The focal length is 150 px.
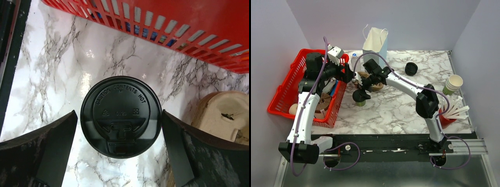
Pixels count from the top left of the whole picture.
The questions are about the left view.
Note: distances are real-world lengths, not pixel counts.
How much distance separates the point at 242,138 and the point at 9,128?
1.288 ft

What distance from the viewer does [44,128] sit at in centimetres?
10.0

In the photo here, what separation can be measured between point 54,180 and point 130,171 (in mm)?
196

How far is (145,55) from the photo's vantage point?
279mm

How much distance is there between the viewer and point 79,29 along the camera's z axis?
284mm

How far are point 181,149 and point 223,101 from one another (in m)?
0.156

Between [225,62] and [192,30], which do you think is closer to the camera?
[192,30]

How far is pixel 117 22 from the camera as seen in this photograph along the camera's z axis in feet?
0.773

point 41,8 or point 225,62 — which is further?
point 41,8

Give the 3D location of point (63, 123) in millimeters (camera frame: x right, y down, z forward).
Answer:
(-46, 21, 113)

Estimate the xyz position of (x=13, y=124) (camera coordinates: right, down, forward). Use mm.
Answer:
(-206, 55, 277)

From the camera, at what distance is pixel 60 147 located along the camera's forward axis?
0.355ft

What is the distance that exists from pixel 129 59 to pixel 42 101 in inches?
6.94

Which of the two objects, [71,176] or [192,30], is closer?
[192,30]

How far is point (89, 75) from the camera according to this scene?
0.279 m

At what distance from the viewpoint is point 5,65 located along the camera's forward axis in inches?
11.20

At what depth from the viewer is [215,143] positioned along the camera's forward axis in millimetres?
69
